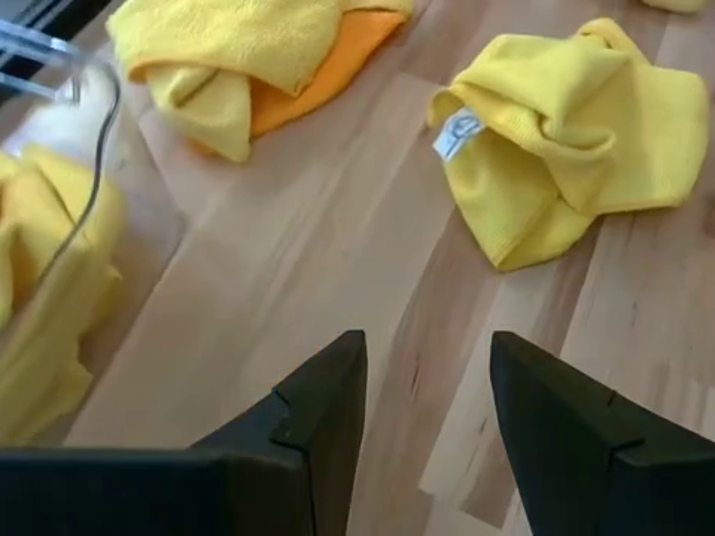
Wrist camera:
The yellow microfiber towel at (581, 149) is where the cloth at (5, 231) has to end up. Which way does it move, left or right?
Right.

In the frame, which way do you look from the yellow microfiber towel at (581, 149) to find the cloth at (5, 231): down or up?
Down.

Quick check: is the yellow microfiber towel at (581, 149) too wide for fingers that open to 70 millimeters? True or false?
True.

